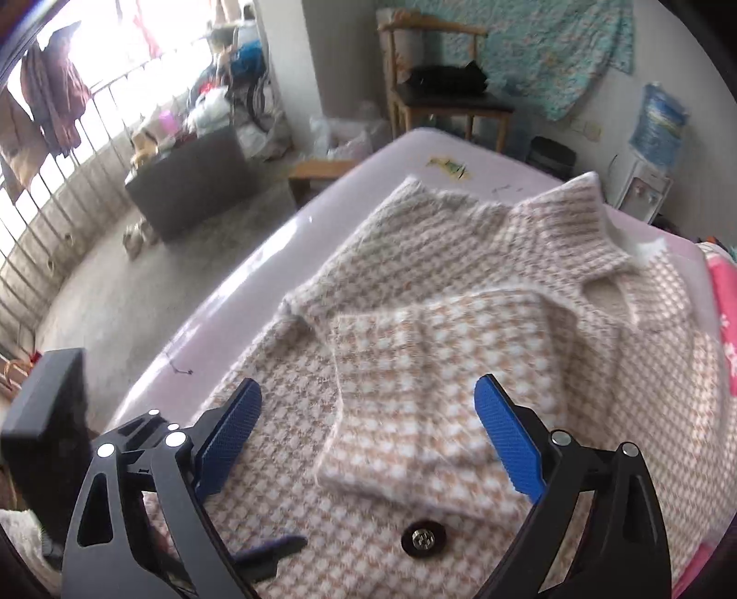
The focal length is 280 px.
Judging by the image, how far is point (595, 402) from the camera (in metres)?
0.155

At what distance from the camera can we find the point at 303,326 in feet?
0.723

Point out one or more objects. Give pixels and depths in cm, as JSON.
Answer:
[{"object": "dark cabinet", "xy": [189, 180], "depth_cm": 95.6}, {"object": "wooden chair", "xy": [442, 101], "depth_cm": 74.2}]

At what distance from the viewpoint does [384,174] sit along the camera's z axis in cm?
35.2

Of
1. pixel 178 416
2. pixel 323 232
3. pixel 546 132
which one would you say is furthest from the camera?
pixel 546 132

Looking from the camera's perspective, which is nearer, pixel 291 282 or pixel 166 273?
pixel 291 282

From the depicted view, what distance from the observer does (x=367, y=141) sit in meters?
1.147

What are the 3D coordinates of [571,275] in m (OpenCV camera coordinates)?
(0.198, -0.027, 0.222)

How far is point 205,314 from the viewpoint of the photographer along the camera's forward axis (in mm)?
253

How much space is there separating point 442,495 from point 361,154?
4.205ft

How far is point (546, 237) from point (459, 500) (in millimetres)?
255

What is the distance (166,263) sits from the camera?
104.5 centimetres

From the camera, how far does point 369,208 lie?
1.026 ft

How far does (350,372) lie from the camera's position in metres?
0.177

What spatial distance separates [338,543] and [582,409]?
191 mm

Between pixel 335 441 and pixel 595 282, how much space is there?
0.278 metres

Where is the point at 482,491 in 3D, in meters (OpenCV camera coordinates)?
(0.062, 0.101, 0.119)

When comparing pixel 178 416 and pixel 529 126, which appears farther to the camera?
pixel 529 126
